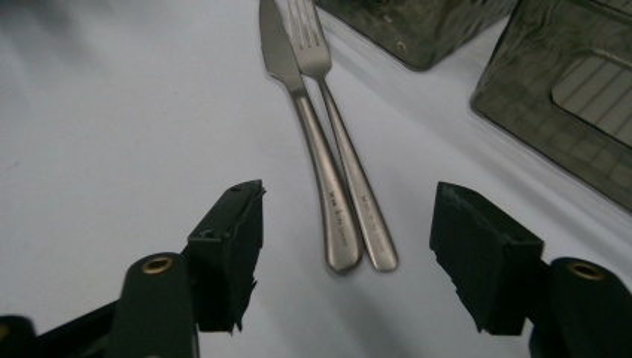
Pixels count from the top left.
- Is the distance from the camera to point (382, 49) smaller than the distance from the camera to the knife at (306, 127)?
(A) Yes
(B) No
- B
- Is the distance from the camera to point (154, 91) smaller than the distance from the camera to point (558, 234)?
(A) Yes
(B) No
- B
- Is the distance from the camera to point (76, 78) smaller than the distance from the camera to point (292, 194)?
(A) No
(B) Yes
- A
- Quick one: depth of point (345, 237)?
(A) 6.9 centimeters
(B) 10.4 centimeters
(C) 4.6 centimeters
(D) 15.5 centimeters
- D
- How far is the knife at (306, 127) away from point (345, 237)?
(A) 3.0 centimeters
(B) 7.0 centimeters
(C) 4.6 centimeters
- B
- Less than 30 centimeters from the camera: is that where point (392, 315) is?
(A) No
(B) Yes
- B
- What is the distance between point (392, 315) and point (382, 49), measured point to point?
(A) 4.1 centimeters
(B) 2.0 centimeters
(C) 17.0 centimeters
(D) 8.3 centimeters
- C
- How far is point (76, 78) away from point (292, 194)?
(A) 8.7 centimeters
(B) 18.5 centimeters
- B
